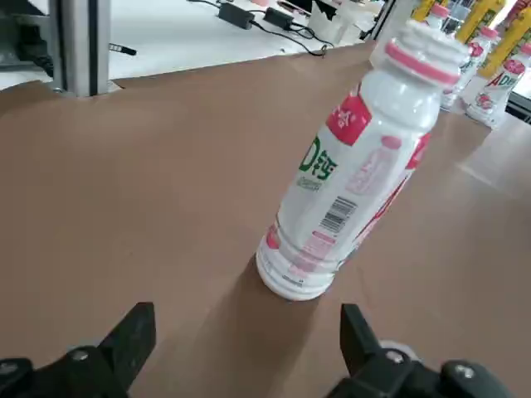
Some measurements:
Question: 9.2 cm wide hole, the slim white plastic drink bottle at pixel (348, 178) pass or not
(A) Yes
(B) No
Answer: A

Question: I'd like the real length of the slim white plastic drink bottle at pixel (348, 178), please.
(A) 19 cm
(B) 9 cm
(C) 5 cm
(D) 40 cm
Answer: A

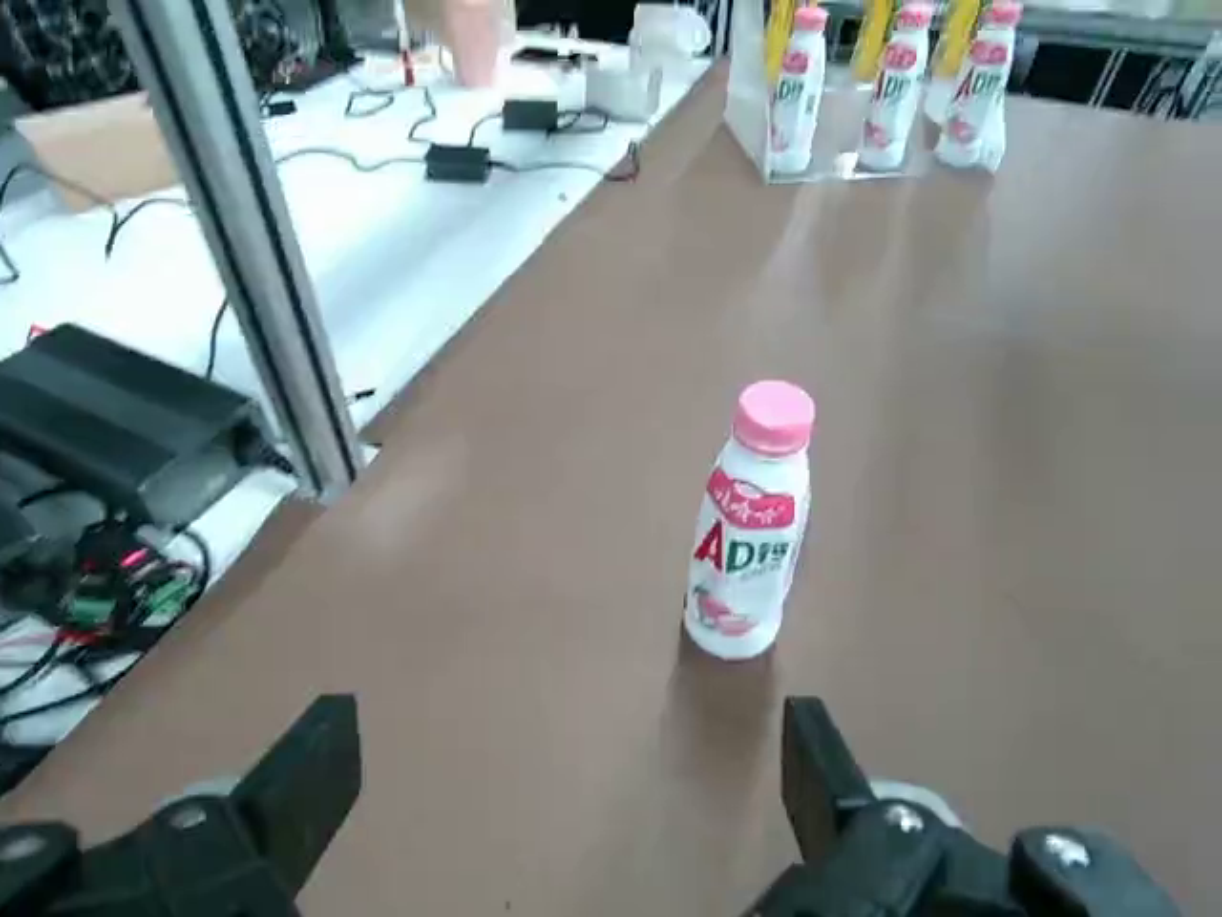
Question: 3.2 cm wide hole, the drink bottle at pixel (743, 564) pass or not
(A) No
(B) Yes
Answer: A

